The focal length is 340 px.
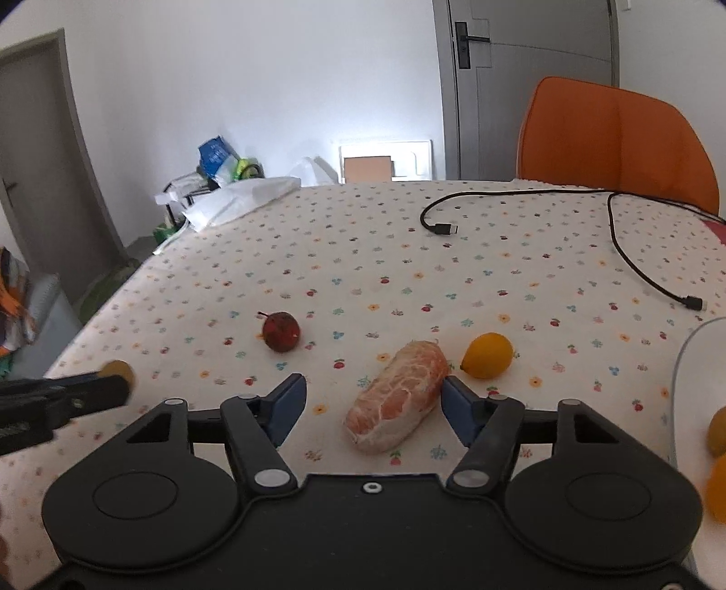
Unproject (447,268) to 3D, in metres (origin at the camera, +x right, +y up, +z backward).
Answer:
(0.059, 0.025, -0.264)

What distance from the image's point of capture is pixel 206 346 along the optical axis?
0.726 ft

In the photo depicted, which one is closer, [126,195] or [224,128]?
[224,128]

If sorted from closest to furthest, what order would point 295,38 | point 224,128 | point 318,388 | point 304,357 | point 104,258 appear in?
1. point 318,388
2. point 304,357
3. point 295,38
4. point 224,128
5. point 104,258

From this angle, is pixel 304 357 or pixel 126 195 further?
pixel 126 195

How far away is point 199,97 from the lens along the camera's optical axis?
149.5 cm

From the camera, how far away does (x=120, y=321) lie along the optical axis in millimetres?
260

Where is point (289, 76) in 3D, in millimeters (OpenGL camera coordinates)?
(-421, 1112, -1389)

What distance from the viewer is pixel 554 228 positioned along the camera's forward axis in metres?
0.299

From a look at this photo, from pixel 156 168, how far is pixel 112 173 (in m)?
0.531

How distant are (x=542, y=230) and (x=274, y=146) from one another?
67.01 inches

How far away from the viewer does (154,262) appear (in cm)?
34.8

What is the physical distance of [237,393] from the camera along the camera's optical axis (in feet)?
0.613

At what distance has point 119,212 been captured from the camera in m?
2.100

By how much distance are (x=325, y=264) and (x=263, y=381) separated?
0.420 ft

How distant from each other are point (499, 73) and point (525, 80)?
122 mm

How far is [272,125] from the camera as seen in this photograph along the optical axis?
1.571m

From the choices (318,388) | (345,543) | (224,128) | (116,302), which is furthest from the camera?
(224,128)

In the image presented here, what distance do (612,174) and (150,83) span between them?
2349mm

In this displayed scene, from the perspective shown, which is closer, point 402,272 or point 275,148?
point 402,272

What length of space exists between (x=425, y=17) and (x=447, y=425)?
1640 mm

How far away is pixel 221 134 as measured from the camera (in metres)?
1.638

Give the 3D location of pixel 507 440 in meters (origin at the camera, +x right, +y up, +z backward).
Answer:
(0.031, -0.033, -0.069)
